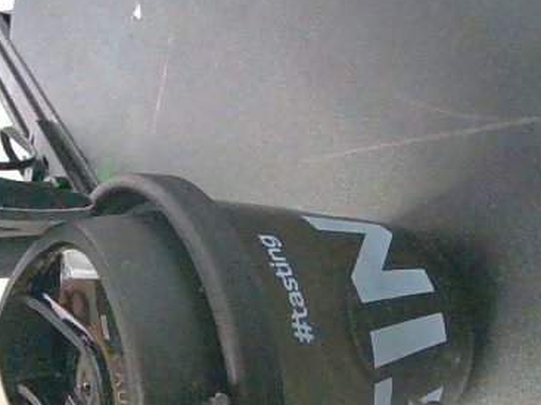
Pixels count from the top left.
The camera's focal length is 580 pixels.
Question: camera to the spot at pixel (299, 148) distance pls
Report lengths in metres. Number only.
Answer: 0.225

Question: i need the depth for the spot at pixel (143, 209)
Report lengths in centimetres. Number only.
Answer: 12.0

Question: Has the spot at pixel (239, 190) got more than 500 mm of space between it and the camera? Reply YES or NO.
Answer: NO.

